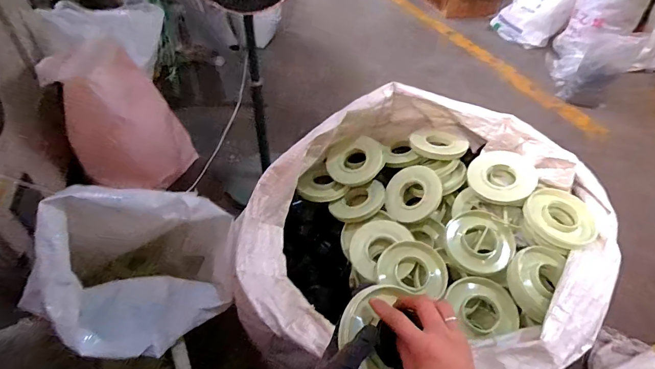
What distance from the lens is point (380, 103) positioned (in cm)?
85.8

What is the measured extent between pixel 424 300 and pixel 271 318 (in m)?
0.304

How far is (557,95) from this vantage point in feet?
7.179

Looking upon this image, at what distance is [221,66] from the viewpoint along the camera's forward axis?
181.0 centimetres

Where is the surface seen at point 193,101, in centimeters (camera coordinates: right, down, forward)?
(-63.7, -39.3, 178.5)

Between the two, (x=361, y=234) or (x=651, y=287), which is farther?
(x=651, y=287)

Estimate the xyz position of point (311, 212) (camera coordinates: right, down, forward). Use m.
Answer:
(-0.037, 0.066, 0.866)

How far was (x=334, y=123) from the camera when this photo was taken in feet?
2.544

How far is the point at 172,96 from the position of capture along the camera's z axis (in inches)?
66.54

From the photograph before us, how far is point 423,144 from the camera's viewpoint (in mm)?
876

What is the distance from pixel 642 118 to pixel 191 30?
2288 millimetres

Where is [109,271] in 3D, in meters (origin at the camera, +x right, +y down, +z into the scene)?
(-0.655, 0.260, 1.123)

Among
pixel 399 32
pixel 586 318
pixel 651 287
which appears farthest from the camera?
pixel 399 32

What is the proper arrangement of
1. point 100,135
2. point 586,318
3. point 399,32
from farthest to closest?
point 399,32 → point 100,135 → point 586,318

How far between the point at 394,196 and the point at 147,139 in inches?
32.74

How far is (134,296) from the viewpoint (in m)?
0.757

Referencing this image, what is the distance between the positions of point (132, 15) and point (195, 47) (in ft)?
1.473

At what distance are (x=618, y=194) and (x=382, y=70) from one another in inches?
53.64

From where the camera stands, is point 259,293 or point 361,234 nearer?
point 259,293

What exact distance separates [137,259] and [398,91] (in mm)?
961

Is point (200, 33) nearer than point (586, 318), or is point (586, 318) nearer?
point (586, 318)

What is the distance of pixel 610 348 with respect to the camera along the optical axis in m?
1.021

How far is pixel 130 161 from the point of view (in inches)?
47.54
